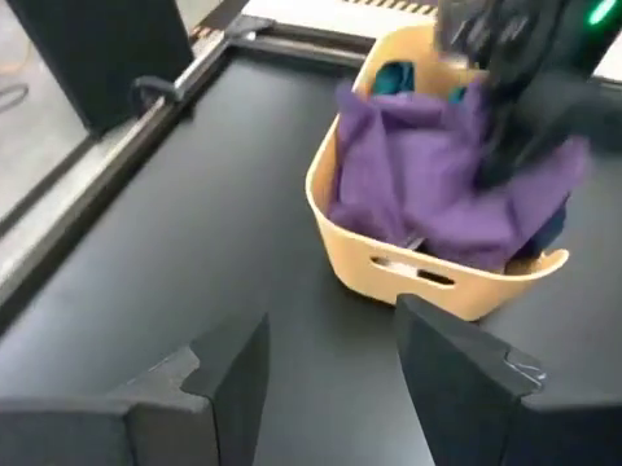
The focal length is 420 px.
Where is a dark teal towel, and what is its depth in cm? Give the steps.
Position in the image: (395, 75)
Opposite edges: (376, 78), (414, 78)
Size in the image = 414 - 376 = 38 px
Real size ≈ 3.8 cm
Distance = focal length × real size / size in the image = 420 × 3.8 / 38 = 42.0 cm
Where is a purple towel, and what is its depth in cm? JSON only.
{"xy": [436, 168], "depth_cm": 31.7}
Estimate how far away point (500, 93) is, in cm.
28.7
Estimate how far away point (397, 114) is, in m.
0.36
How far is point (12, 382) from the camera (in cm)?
37.6
